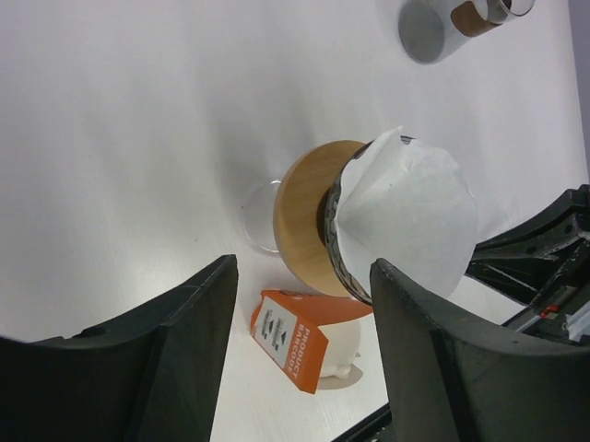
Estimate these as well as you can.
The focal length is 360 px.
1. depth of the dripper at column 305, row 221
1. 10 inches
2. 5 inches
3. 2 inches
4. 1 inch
1.
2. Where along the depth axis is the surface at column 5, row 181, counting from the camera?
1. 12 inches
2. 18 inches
1.
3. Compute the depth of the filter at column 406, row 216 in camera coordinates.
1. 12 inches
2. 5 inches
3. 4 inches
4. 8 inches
4.
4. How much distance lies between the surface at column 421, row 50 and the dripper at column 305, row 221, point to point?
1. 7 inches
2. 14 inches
2.
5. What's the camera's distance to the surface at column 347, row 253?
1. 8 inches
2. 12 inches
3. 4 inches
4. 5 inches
1.
